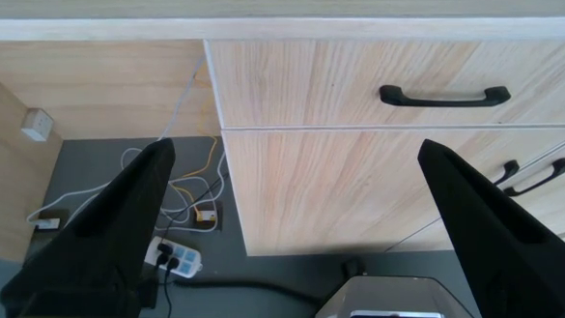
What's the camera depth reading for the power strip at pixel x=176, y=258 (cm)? ~98.4 centimetres.
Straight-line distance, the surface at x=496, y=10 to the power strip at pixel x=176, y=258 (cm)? ~97.5 centimetres.
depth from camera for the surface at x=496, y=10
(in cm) ~25.0 centimetres.
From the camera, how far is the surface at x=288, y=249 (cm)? ~93.1 centimetres.
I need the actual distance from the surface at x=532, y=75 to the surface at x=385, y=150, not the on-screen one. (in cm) ~16.8 centimetres.
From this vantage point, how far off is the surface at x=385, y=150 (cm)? ~42.8 centimetres.
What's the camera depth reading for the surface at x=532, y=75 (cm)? ~31.2 centimetres.
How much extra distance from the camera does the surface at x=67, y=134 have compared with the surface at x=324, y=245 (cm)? ~20.8 centimetres.
